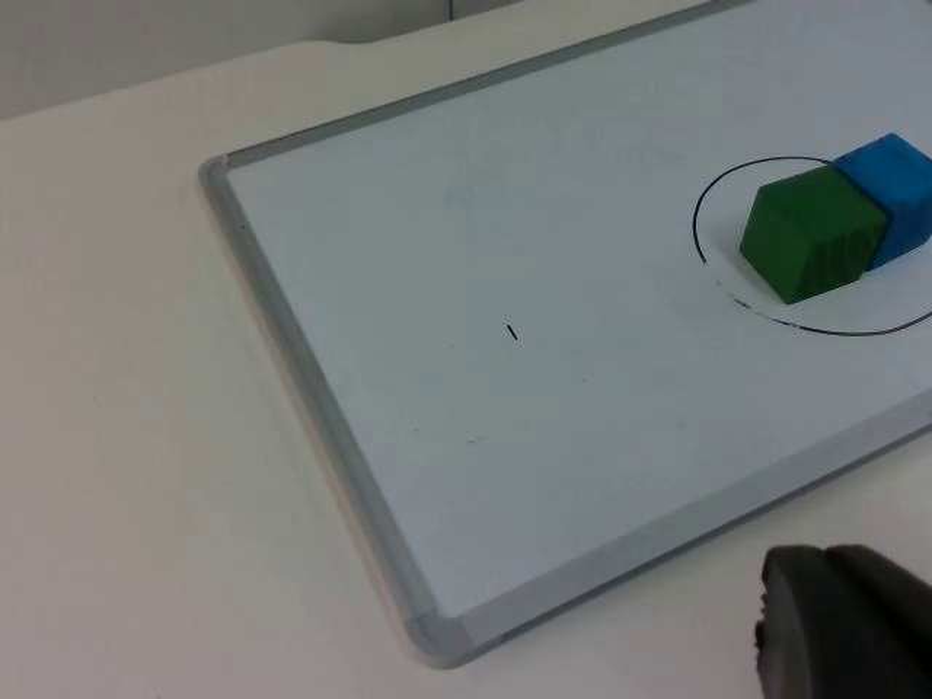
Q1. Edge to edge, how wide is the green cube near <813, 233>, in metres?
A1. 0.076m

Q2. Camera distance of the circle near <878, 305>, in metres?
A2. 0.504m

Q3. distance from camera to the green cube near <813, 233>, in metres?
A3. 0.472m

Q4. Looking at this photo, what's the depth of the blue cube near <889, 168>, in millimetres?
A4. 499mm

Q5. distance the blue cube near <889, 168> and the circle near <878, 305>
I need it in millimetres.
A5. 76mm

